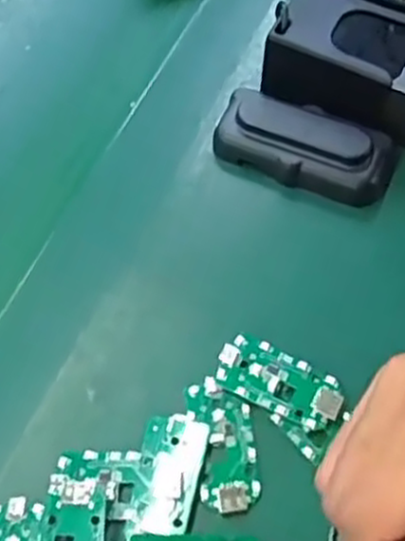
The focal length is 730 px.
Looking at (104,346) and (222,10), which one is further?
(222,10)

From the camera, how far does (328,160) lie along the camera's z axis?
16.91 inches

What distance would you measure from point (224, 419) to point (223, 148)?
6.58 inches

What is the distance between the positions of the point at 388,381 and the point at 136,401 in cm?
16.5

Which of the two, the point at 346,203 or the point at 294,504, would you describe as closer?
the point at 294,504

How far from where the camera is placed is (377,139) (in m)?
0.440

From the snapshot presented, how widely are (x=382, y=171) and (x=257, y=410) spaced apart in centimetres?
16.2

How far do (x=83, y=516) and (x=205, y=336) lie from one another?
0.366 feet

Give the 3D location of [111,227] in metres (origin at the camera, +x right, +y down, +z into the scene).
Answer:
(-0.060, -0.029, 0.478)

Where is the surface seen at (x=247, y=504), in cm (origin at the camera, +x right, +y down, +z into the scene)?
(2.1, 10.9, 36.1)

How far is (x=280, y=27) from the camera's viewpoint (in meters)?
0.435

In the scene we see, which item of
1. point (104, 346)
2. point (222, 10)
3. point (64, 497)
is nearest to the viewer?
point (64, 497)

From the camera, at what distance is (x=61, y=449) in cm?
37.8

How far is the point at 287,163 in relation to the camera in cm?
43.8

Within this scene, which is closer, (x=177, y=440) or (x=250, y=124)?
(x=177, y=440)

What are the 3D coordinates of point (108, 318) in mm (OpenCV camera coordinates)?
(-54, 26, 419)

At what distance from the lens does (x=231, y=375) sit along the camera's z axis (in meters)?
0.388

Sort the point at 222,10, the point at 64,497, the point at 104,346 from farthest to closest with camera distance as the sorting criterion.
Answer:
1. the point at 222,10
2. the point at 104,346
3. the point at 64,497

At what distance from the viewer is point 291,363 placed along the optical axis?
15.42 inches

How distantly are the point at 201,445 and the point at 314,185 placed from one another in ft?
0.548

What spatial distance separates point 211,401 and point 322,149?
0.159m

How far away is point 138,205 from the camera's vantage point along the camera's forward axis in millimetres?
480

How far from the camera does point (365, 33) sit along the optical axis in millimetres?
433
